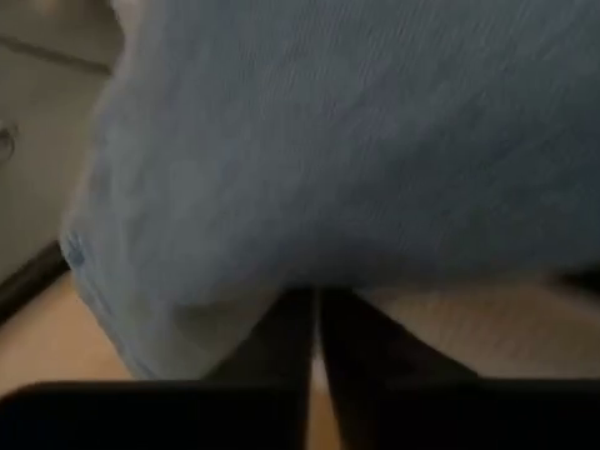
Q: What's the z-distance of pixel (25, 75) from the camera?
A: about 247 centimeters
Q: What's the z-distance of pixel (288, 285) from the camera?
A: about 10 centimeters
Q: What's the z-distance of pixel (115, 51) from the camera?
A: about 262 centimeters
Q: What's the z-distance of pixel (28, 293) from the camera?
A: about 30 centimeters
Q: What's the z-distance of pixel (18, 106) from the camera?
A: about 221 centimeters
Q: What's the z-distance of pixel (295, 275) from the camera?
A: about 10 centimeters
Q: Give me the range from the camera to pixel (44, 133).
A: about 200 centimeters
